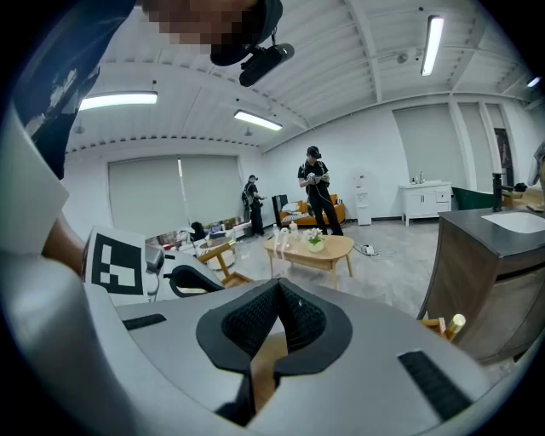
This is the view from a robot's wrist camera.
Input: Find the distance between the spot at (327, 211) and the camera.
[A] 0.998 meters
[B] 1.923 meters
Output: [B]
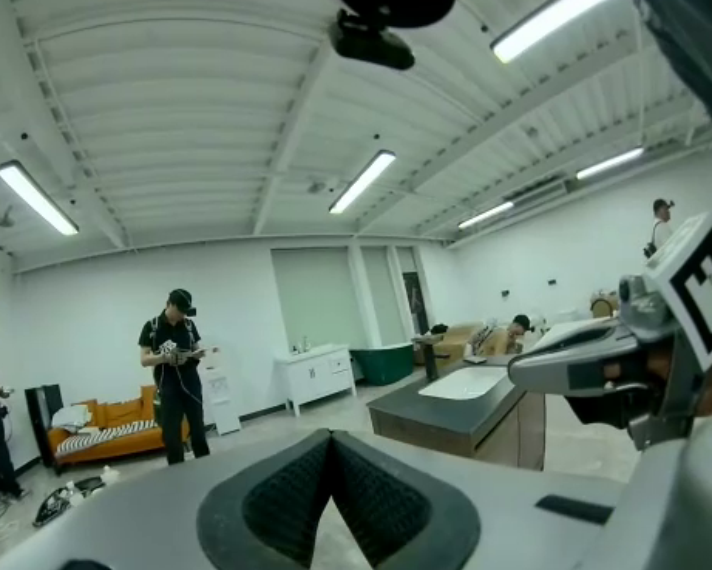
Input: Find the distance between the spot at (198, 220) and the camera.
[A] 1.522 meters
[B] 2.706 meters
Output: [B]
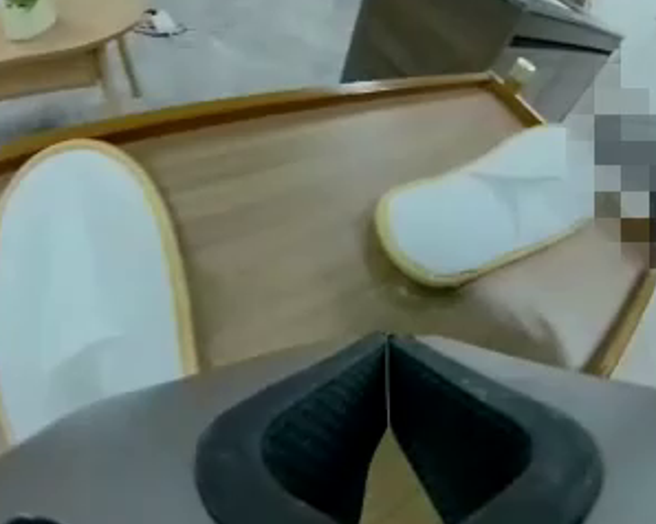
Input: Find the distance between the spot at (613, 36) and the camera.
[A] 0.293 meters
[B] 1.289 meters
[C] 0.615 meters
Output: [C]
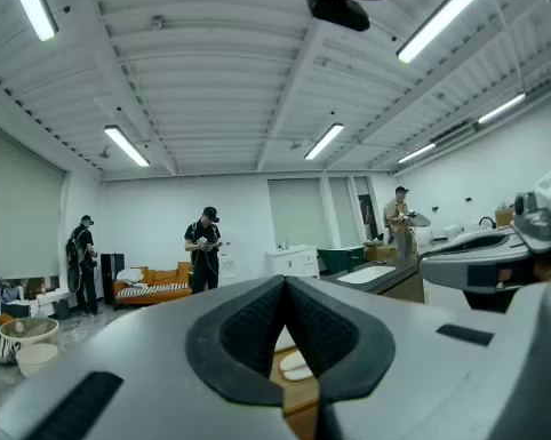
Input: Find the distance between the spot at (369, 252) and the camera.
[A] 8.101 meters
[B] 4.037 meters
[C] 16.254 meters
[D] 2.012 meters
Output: [B]
